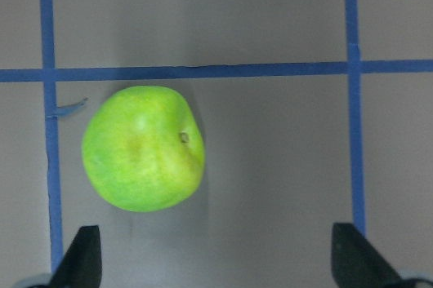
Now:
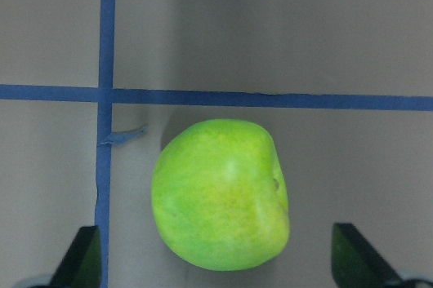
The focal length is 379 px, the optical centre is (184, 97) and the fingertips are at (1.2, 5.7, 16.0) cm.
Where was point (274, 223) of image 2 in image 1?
[176, 165]
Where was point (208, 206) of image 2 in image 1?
[120, 153]
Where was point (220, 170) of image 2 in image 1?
[128, 122]
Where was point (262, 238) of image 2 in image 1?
[166, 177]
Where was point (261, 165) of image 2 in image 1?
[164, 117]
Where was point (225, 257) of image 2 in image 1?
[139, 196]
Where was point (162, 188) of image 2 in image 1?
[88, 143]
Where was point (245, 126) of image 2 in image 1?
[156, 88]
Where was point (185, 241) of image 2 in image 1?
[106, 184]
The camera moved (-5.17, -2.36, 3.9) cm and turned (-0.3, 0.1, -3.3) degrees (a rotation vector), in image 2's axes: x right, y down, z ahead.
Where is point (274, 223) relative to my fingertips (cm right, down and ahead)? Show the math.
In image 1: (176, 165)
Lens distortion: small
With the camera's turn undone = (176, 165) rotated by (0.3, -0.1, 3.3) degrees = (172, 162)
Parallax in x = 172 - 274 = -102 px
Pixels from centre = 172 - 184 = -12 px
Depth = (focal length * move right - pixels from centre * move ahead) / parallax = (379 * (-5.17) - (-12) * 3.9) / (-102) = (-1959.43 - (-46.8)) / (-102) = -1912.63 / (-102) = 18.8 cm
Right of the camera = (x - centre x) * depth / focal length = (274 - 184) * 18.8 / 379 = 4.5 cm
Down from the camera = (y - centre y) * depth / focal length = (223 - 97) * 18.8 / 379 = 6.3 cm
Offset = (right, down, depth) - fingertips = (4.5, 6.3, 18.8) - (1.2, 5.7, 16.0) = (3.3, 0.6, 2.8) cm
Would the fingertips close on that exact spot? no
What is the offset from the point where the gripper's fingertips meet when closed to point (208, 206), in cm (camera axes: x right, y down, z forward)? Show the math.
In image 1: (120, 153)
Lens distortion: small
With the camera's turn undone = (120, 153) rotated by (0.3, -0.1, 3.3) degrees = (116, 147)
Parallax in x = 116 - 208 = -92 px
Pixels from centre = 116 - 184 = -68 px
Depth = (focal length * move right - pixels from centre * move ahead) / parallax = (379 * (-5.17) - (-68) * 3.9) / (-92) = (-1959.43 - (-265.2)) / (-92) = -1694.23 / (-92) = 18.4 cm
Right of the camera = (x - centre x) * depth / focal length = (208 - 184) * 18.4 / 379 = 1.2 cm
Down from the camera = (y - centre y) * depth / focal length = (206 - 97) * 18.4 / 379 = 5.3 cm
Offset = (right, down, depth) - fingertips = (1.2, 5.3, 18.4) - (1.2, 5.7, 16.0) = (0.0, -0.4, 2.4) cm
Would the fingertips close on that exact spot? no
